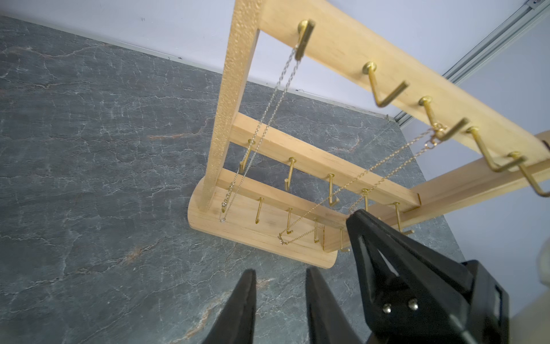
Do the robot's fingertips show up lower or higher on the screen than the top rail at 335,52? lower
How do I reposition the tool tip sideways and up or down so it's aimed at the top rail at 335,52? 2.9 cm to the right / 9.3 cm up
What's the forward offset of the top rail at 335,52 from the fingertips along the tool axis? around 4.9 cm
